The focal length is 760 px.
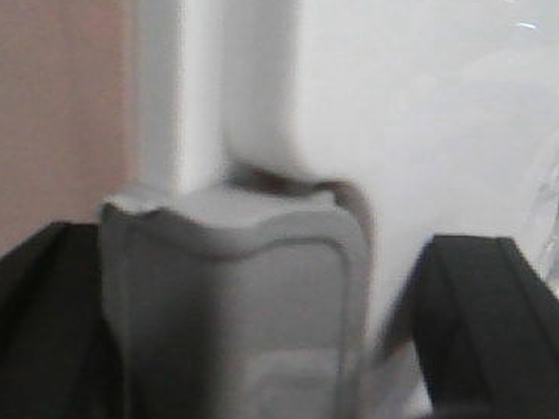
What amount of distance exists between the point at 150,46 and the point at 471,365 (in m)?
0.050

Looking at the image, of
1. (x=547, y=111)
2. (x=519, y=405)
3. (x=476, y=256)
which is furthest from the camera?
(x=547, y=111)

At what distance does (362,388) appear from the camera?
4.49 inches

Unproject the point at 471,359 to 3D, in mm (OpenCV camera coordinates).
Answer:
(21, 16, 88)

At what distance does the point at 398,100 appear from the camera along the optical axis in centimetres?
10.1

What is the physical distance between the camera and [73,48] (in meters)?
0.091

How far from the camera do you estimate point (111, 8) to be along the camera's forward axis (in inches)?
3.32

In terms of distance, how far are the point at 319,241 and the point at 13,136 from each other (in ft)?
0.161

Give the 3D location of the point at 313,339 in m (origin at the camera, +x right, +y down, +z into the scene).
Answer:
(0.004, 0.016, 0.098)

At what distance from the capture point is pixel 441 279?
0.104 meters

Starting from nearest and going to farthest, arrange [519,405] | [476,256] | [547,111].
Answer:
[519,405] < [476,256] < [547,111]

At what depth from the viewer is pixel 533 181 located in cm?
15.5

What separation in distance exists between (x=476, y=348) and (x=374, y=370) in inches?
1.24

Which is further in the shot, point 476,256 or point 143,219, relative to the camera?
point 476,256

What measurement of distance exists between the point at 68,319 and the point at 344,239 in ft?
0.110

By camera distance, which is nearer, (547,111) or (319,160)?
(319,160)

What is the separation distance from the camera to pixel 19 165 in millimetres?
113

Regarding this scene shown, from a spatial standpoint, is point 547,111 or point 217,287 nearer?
point 217,287

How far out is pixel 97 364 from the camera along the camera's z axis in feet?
0.296

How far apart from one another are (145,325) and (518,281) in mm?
48

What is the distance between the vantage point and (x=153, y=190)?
0.090m

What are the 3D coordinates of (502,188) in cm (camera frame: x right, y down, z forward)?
(4.1, -0.4, 14.3)
